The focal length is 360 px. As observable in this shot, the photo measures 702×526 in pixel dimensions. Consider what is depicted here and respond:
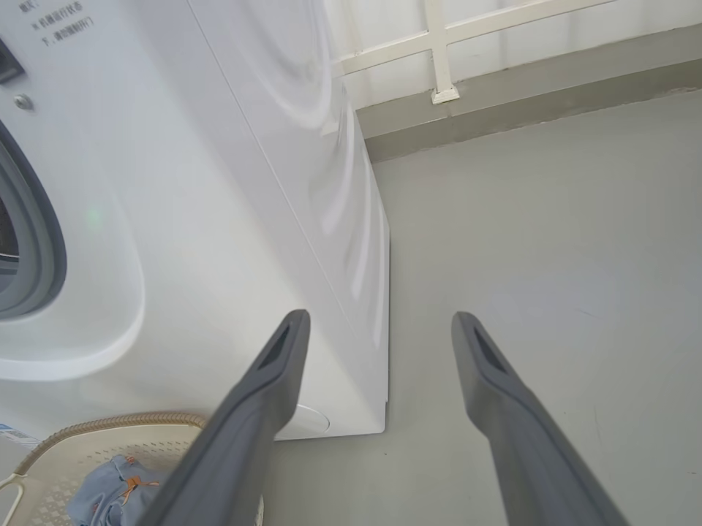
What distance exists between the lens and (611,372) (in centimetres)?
40.2

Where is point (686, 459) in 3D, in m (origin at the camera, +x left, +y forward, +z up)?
(-0.318, 0.320, -0.188)

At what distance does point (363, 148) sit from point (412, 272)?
8.83 inches

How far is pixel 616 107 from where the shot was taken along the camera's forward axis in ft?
2.670

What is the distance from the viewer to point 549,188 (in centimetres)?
67.7

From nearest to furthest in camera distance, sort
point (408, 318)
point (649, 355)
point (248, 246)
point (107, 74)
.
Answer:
point (107, 74) < point (248, 246) < point (649, 355) < point (408, 318)

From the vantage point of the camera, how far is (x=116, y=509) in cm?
37.2

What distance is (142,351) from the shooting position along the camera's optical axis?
1.071ft

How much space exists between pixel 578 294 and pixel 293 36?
47.3cm

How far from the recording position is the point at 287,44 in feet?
1.019

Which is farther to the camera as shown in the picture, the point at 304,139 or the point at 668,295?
the point at 668,295

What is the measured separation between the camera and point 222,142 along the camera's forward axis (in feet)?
0.646

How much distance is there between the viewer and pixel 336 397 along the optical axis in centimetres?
36.1

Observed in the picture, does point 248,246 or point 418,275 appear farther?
point 418,275

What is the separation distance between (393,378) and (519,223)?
0.360 metres

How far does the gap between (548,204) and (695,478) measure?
0.456 m

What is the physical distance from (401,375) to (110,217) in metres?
0.382

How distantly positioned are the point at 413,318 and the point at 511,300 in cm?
14.5

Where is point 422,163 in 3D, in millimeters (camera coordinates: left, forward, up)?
(-177, 901, 250)

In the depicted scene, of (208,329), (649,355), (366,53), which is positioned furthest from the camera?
(366,53)

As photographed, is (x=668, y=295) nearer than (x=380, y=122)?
Yes

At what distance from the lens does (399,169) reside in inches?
35.86

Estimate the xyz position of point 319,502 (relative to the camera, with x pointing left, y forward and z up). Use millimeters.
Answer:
(35, 408, -269)
